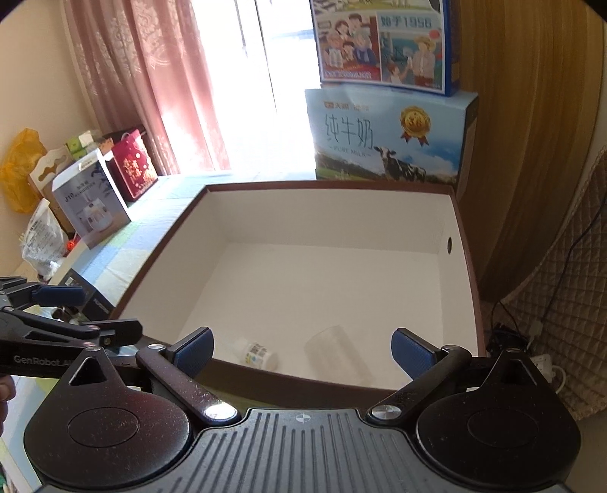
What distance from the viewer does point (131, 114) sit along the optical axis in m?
1.398

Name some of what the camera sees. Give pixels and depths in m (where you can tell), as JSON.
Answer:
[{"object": "white appliance box", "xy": [91, 205], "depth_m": 0.500}, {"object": "small white bottle", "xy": [258, 355], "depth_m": 0.296}, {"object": "red gift bag", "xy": [133, 171], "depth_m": 0.619}, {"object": "clear plastic cup", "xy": [334, 355]}]

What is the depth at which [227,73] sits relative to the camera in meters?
1.232

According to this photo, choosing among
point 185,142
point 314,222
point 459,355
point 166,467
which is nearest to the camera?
point 166,467

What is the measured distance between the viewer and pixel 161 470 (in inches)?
1.42

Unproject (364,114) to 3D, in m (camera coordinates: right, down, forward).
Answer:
(0.094, -0.228, 0.388)

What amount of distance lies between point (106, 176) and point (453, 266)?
0.665m

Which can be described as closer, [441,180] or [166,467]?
[166,467]

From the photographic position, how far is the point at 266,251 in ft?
1.451

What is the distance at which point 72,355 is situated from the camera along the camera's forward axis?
0.347 feet

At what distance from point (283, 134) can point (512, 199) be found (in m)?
1.392

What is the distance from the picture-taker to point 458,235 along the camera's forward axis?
26.8 cm

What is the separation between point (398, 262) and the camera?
0.386 metres

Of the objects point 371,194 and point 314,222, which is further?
point 314,222

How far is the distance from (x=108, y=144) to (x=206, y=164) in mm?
644

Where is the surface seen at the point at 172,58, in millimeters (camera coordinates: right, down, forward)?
(-708, -1109, 1126)

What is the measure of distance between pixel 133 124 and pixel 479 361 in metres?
2.028

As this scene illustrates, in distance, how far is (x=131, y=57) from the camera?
3.477 ft
